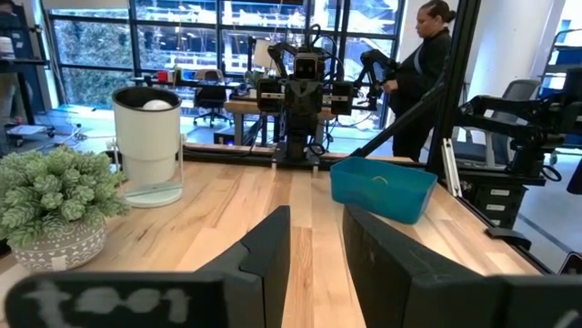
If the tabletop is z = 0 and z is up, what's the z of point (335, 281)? 0 millimeters
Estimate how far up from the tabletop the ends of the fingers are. 203 millimeters
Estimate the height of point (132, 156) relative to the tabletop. 92 millimeters
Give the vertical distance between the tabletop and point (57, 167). 130 millimeters
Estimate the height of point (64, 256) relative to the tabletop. 31 millimeters
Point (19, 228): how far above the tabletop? 83 millimeters
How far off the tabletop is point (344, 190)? 29 millimeters
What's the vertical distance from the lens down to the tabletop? 257 millimeters
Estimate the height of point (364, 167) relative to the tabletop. 44 millimeters
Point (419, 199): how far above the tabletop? 52 millimeters
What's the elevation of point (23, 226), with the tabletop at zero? 84 millimeters
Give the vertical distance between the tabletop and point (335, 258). 0 millimeters
